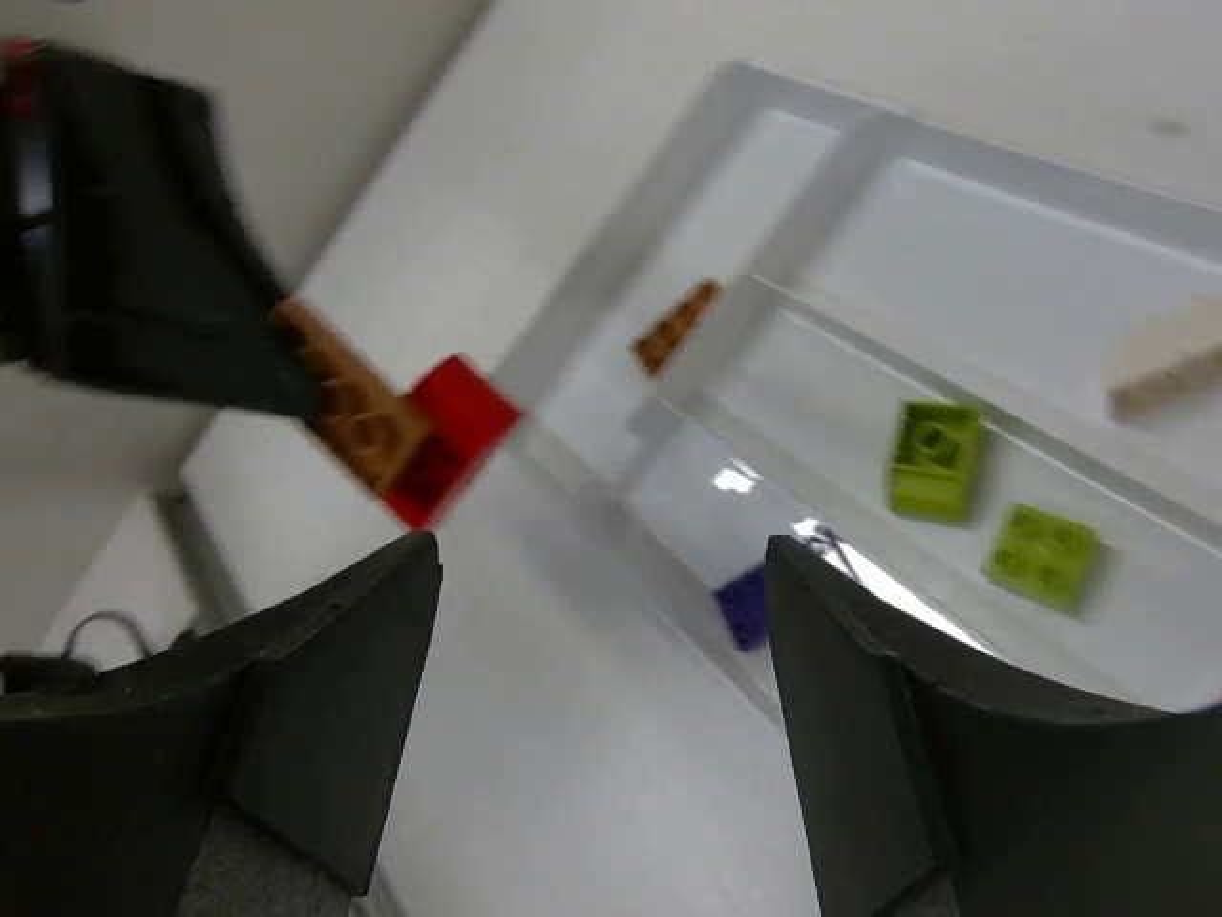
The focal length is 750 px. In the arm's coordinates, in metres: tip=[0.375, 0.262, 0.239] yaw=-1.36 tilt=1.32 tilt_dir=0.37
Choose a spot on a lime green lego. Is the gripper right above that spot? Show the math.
Lime green lego: at (1041, 558)
Going straight down, the gripper lands at: (883, 670)
Gap right in the picture ≈ 0.070 m
Gap up in the picture ≈ 0.034 m
Picture right, in the arm's axes = (cos(yaw), sin(yaw)) = (cos(-1.36), sin(-1.36)) = (0.209, -0.978)
Picture up, in the arm's axes = (-sin(yaw), cos(yaw)) = (0.978, 0.209)
Move = gap right * picture right + gap up * picture up = 0.070 * (0.209, -0.978) + 0.034 * (0.978, 0.209) = (0.048, -0.061) m
Goal = tip + move = (0.375, 0.262) + (0.048, -0.061) = (0.423, 0.201) m
Length of the move = sqrt(0.048^2 + (-0.061)^2) = 0.078 m
Lined up (within 0.02 m)? 0.078 >= 0.02, so no
